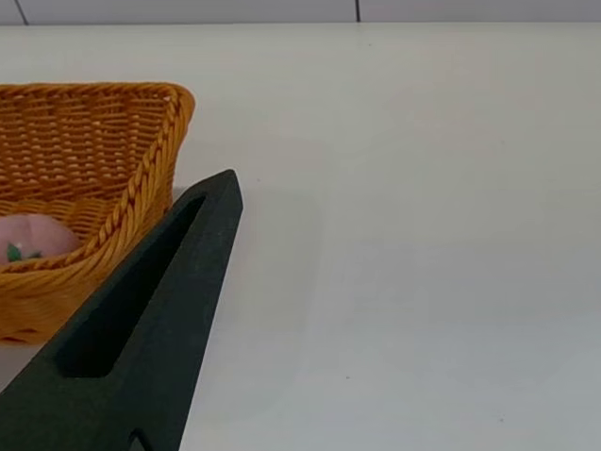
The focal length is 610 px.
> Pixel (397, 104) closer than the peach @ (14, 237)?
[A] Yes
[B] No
B
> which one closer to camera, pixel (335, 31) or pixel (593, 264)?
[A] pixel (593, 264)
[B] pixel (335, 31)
A
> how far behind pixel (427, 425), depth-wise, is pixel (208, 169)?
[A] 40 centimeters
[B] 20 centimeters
B
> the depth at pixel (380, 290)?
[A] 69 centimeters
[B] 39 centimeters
B
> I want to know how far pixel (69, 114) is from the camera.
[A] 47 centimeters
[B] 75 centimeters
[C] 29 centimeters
A
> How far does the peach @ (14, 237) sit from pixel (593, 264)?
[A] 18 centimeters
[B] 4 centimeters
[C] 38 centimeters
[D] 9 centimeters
C
